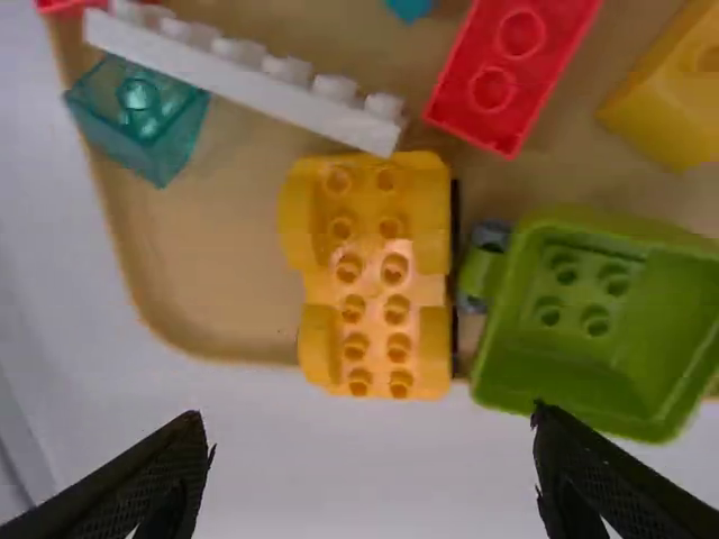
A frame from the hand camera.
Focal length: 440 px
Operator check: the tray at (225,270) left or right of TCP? The tray at (225,270) lies to the gripper's left.
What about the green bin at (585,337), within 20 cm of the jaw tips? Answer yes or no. yes
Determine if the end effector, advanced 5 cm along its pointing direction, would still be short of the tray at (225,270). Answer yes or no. yes
